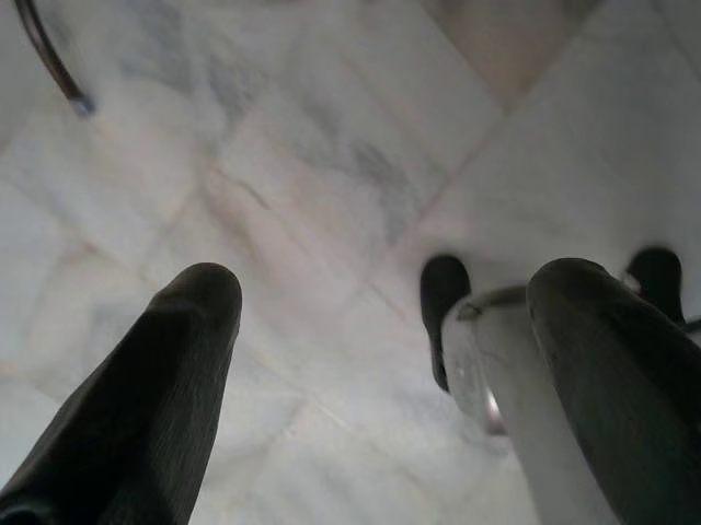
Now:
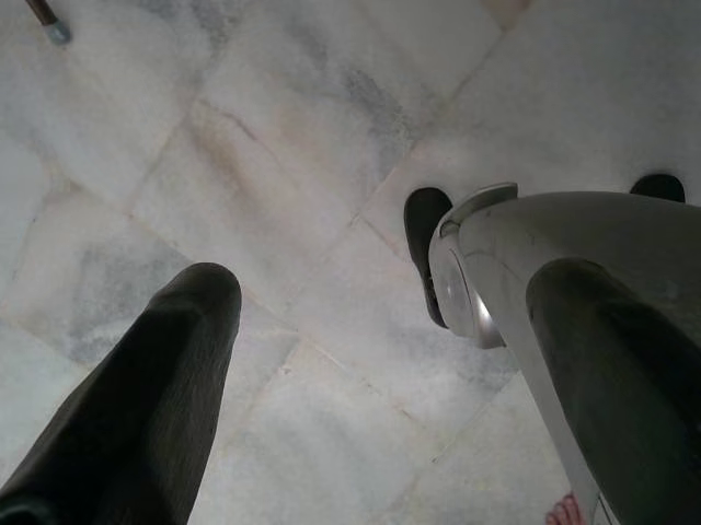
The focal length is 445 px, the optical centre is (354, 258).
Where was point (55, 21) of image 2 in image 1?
[80, 95]
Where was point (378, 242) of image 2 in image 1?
[385, 308]
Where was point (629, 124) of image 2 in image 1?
[626, 200]
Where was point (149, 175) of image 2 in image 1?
[163, 239]
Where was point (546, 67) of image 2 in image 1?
[546, 145]
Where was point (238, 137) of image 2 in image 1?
[251, 205]
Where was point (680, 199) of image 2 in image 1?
[678, 276]
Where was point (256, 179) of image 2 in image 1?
[268, 246]
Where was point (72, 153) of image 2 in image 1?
[89, 217]
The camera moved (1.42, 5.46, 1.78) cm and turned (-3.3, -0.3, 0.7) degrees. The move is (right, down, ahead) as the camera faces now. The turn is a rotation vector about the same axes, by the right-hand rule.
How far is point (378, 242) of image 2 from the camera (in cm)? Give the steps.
In image 1: (385, 308)
Lens distortion: small
Corrected for the turn = (385, 308) rotated by (3.3, 0.3, -0.7) degrees = (388, 282)
Parallax in y = 282 − 242 = 40 px
Pixels from centre = 282 − 258 = 24 px
Depth = (focal length × move down − pixels from centre × move ahead) ÷ parallax = (445 × 5.46 − 24 × 1.78) ÷ 40 = (2429.7 − 42.72) ÷ 40 = 2386.98 ÷ 40 = 59.7 cm
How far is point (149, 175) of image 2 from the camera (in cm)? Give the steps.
In image 1: (163, 239)
Lens distortion: small
Corrected for the turn = (163, 239) rotated by (3.3, 0.3, -0.7) degrees = (165, 216)
Parallax in y = 216 − 175 = 41 px
Pixels from centre = 216 − 258 = -42 px
Depth = (focal length × move down − pixels from centre × move ahead) ÷ parallax = (445 × 5.46 − (-42) × 1.78) ÷ 41 = (2429.7 − (-74.76)) ÷ 41 = 2504.46 ÷ 41 = 61.1 cm
